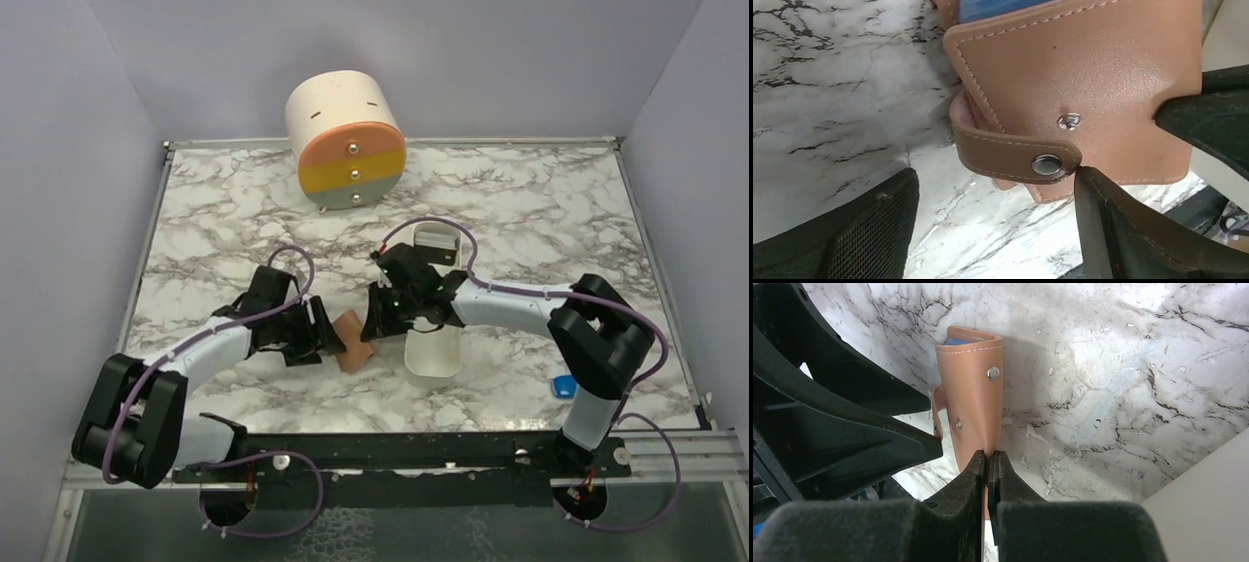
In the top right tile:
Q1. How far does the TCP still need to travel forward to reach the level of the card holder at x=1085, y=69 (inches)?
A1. The card holder at x=1085, y=69 is 0.5 inches ahead.

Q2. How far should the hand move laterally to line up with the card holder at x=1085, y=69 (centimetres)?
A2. It's 2.9 centimetres to the right.

